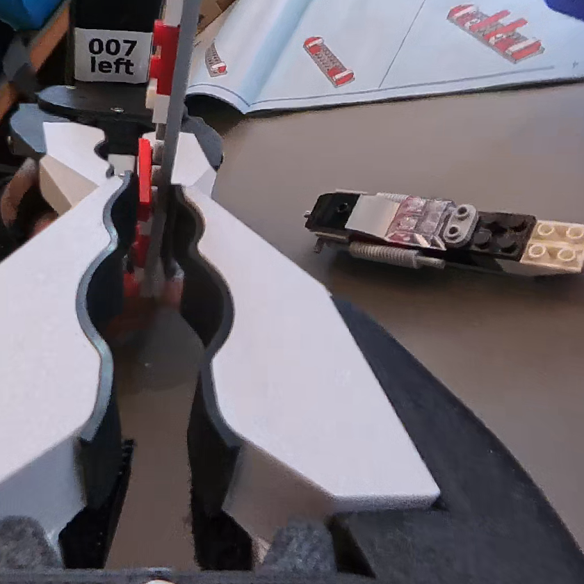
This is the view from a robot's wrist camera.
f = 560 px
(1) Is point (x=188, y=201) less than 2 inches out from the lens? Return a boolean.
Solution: False
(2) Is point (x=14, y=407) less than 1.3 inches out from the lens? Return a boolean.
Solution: False
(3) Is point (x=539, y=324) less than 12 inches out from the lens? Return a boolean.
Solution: True
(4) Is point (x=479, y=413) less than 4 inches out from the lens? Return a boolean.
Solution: False
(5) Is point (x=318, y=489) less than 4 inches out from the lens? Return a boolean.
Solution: True
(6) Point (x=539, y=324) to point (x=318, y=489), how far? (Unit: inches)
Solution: Measured in 3D, the distance from point (x=539, y=324) to point (x=318, y=489) is 6.0 inches.
